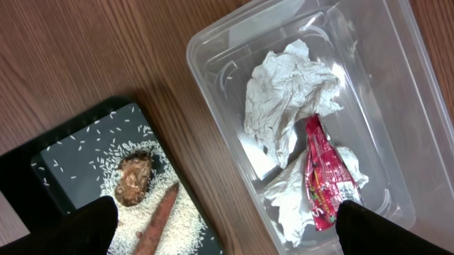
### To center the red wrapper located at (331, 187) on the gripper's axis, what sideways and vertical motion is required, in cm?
right 12.4 centimeters; down 11.1 centimeters

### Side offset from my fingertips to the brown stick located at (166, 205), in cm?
left 7.8 centimeters

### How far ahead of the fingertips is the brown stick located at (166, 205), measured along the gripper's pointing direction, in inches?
5.9 inches

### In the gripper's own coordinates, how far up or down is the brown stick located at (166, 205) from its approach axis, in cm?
down 14.5 centimeters

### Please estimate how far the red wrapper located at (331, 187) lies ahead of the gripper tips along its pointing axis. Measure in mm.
144 millimeters

